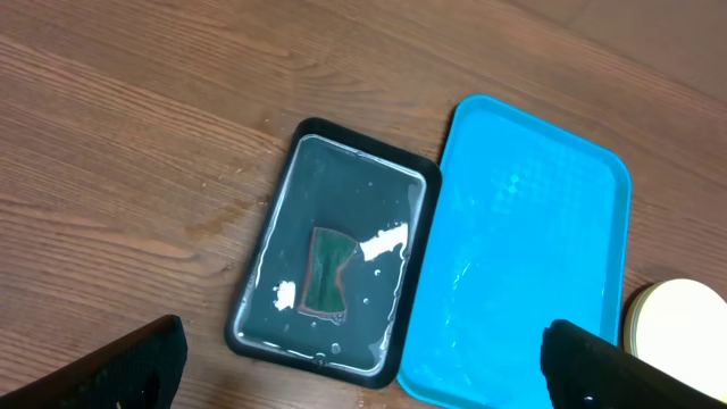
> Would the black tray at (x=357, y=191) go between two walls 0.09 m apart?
no
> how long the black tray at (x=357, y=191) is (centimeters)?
27.9 cm
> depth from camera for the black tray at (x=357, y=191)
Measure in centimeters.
45.7 cm
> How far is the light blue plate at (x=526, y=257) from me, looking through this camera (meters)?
0.501 m
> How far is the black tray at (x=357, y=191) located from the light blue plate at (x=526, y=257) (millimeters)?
250 mm
